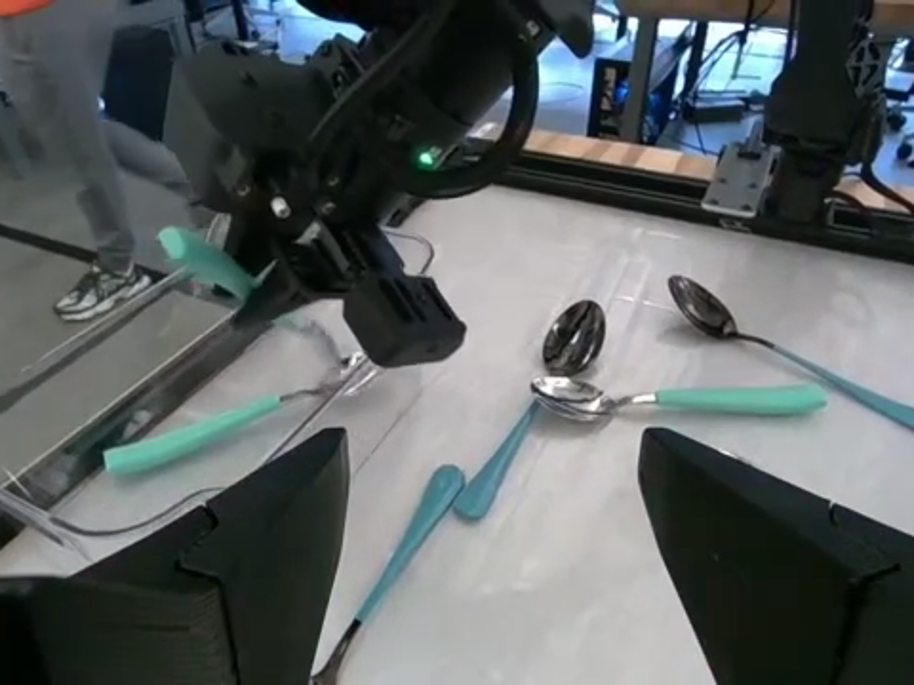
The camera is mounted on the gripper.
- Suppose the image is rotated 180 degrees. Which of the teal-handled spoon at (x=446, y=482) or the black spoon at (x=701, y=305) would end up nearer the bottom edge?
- the black spoon
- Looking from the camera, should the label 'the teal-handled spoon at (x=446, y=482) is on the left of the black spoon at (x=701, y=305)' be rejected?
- no
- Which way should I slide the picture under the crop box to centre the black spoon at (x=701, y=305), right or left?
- left
